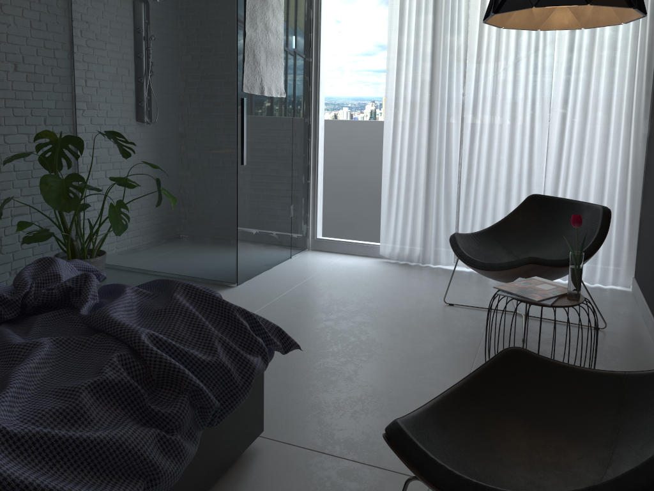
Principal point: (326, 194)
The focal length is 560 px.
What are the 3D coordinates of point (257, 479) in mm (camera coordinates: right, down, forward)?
(-224, 919, 1827)

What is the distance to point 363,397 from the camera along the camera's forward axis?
7.78ft

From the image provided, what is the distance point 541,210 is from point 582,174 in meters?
0.61

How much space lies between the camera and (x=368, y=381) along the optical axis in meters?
2.51

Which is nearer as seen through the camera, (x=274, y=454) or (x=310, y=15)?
(x=274, y=454)

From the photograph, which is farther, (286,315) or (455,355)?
(286,315)

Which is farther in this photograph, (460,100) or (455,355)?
(460,100)

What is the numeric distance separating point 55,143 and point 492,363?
2986 millimetres

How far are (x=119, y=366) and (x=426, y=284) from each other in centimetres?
292

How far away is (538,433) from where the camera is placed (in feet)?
5.16

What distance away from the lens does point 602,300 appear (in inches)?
146

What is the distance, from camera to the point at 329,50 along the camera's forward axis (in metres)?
4.71

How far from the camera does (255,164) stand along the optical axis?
12.9ft

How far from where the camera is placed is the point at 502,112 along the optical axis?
412cm

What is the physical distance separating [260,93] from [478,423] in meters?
2.84

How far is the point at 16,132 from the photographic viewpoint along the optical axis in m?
3.77

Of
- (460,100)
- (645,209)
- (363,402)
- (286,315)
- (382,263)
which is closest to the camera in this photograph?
(363,402)

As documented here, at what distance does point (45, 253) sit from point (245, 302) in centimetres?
162

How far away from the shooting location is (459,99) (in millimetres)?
4240

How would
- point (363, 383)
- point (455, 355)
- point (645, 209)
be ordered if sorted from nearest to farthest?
point (363, 383)
point (455, 355)
point (645, 209)

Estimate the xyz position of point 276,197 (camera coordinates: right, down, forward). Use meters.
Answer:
(-0.39, 0.02, 4.29)

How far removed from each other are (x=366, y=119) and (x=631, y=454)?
138 inches

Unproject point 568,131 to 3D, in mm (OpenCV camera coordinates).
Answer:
(1714, -451, 4000)
